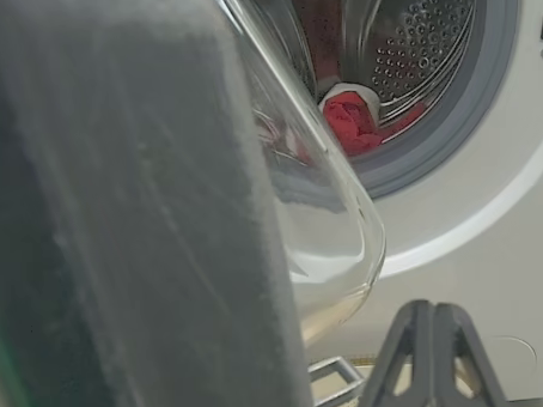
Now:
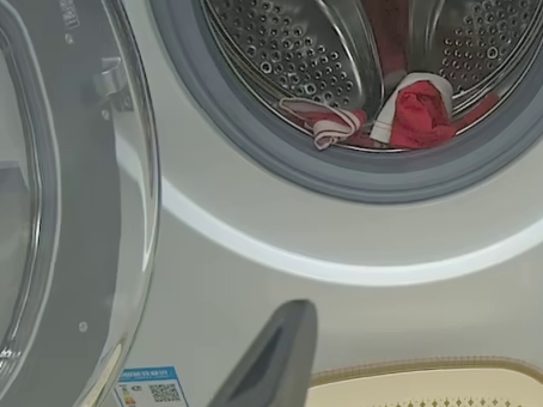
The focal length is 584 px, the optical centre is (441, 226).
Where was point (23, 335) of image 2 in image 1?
moved
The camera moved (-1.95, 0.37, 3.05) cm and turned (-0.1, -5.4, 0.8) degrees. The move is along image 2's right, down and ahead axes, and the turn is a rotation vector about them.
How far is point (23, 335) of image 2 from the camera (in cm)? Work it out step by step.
Same point in image 1: it moved, so can't triangulate
Depth by eye ≈ 27.9 cm
